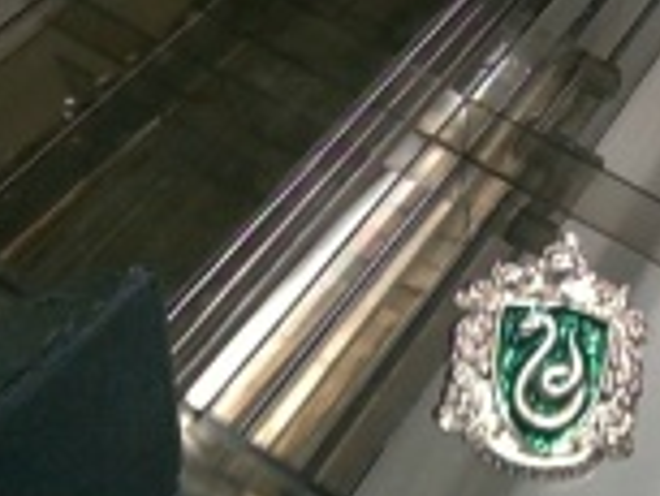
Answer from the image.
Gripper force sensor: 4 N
For the crest-shaped pin badge at 541,381 and the point at 101,467, which is farther from the camera?
The more distant is the crest-shaped pin badge at 541,381.
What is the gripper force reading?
4 N
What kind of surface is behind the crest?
A plain, light grey surface
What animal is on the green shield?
Snake
How far is the point at 217,308 from where the picture was taken?
132mm or so.
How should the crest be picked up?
Gently, by its outer edges
